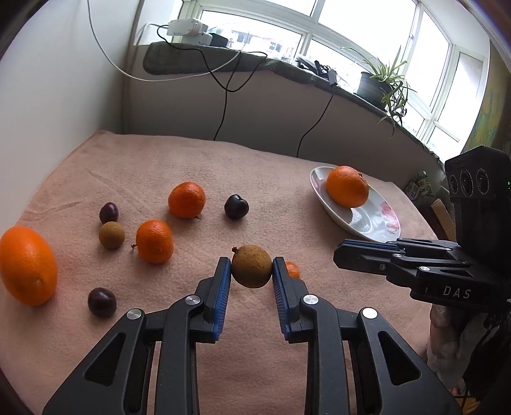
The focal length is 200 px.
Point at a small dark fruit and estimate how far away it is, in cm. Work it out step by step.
Pixel: (236, 206)
Edges: (226, 200), (245, 215)
Span in pixels = √((245 − 226)² + (215 − 200)²) = 24 px
True span ≈ 2.6 cm
Depth = focal length × true span ÷ span in pixels = 200 × 2.6 ÷ 24 = 21.7 cm
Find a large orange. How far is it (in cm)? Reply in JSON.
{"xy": [347, 186], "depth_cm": 26.4}
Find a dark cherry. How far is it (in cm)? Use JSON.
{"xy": [109, 214], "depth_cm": 15.7}
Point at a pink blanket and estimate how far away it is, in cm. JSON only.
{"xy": [249, 373], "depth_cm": 10.4}
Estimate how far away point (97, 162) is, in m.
0.222
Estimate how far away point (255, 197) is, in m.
0.258
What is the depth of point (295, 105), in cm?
44.3
